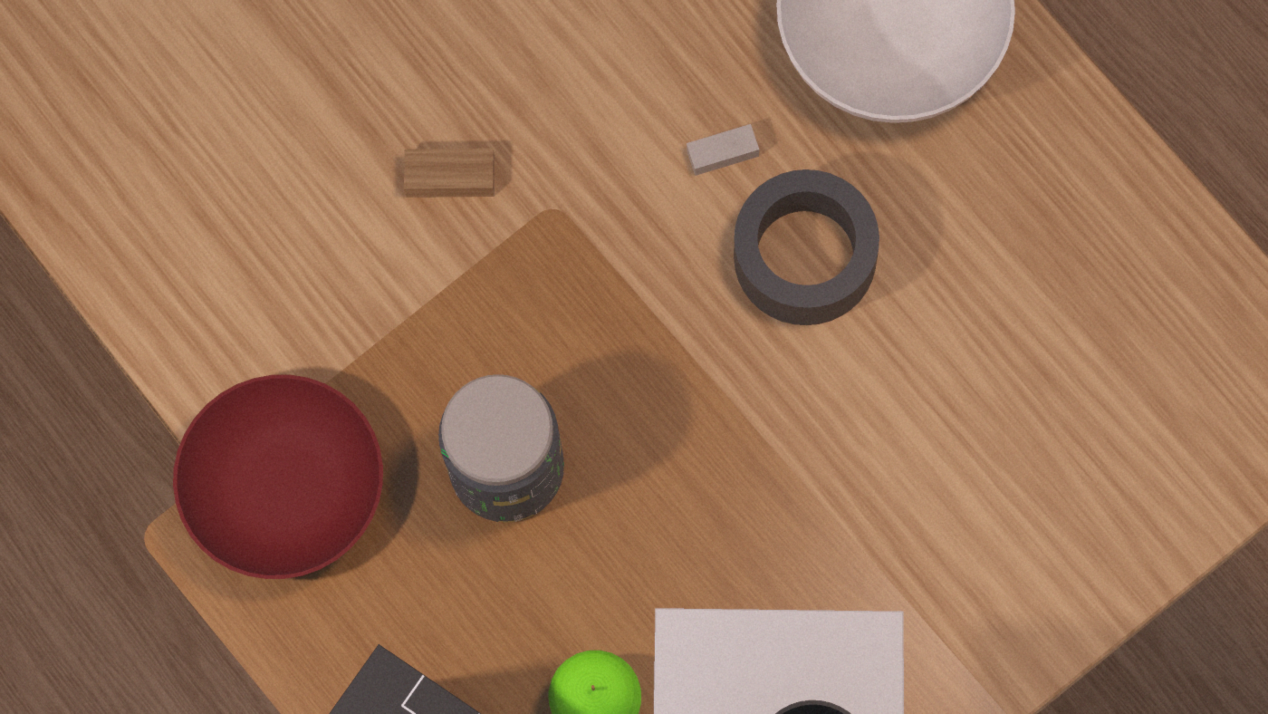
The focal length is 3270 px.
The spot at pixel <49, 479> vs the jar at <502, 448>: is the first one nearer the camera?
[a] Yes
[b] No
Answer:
[b]
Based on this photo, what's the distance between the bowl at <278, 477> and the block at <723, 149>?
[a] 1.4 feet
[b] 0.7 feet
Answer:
[a]
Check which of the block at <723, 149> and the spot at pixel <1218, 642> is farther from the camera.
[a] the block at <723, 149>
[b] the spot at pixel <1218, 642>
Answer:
[b]
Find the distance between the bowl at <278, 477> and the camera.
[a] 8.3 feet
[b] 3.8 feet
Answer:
[a]
